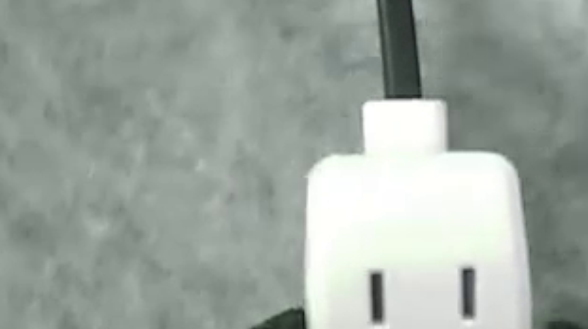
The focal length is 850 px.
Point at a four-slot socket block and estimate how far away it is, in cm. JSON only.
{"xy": [411, 246], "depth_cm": 11.9}
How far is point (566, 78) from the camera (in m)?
0.141
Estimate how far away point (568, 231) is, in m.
0.144
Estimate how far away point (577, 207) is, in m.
0.143
